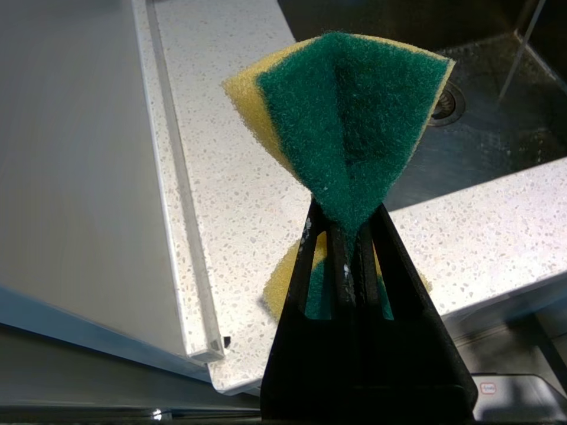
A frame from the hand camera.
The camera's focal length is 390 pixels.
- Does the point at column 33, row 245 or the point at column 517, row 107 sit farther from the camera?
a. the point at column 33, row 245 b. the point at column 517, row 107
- b.
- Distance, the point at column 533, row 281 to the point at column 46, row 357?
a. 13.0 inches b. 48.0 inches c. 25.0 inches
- a.
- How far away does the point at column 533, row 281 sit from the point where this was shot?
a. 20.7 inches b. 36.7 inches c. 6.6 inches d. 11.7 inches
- d.
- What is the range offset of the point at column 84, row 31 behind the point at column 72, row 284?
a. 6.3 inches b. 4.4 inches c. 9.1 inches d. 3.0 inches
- b.
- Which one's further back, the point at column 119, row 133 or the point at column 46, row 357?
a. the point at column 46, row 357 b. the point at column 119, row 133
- b.
